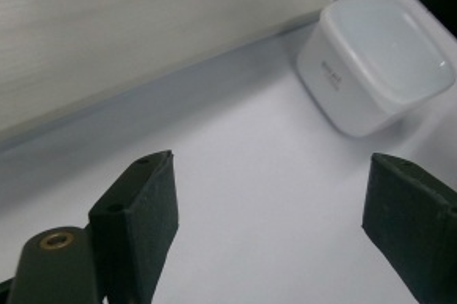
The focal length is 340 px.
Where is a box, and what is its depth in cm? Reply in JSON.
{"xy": [375, 63], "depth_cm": 27.5}
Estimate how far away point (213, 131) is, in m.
0.272
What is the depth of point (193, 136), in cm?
26.3
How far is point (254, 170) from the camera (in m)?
0.269
